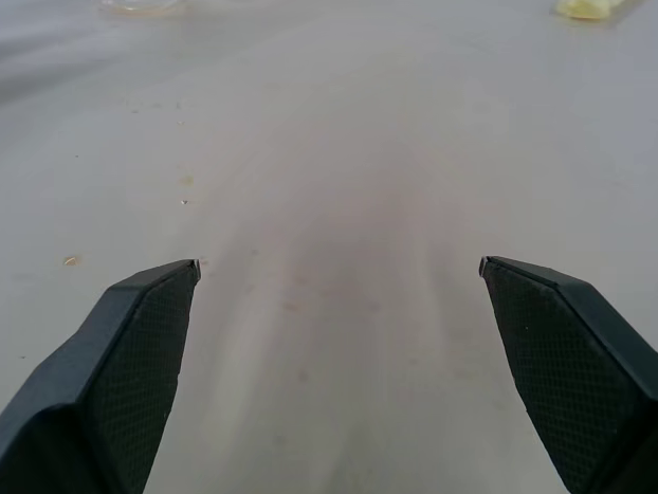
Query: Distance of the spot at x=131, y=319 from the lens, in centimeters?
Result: It's about 6.7 cm away.
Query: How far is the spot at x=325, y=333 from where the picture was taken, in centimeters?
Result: Close to 14.1 cm.
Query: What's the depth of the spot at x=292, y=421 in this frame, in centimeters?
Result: Somewhere near 11.8 cm.
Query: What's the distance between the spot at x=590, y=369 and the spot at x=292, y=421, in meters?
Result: I'd say 0.080 m.
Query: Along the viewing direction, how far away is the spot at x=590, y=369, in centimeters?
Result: 6.5 cm or so.
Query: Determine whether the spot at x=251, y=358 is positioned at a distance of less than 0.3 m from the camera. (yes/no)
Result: Yes
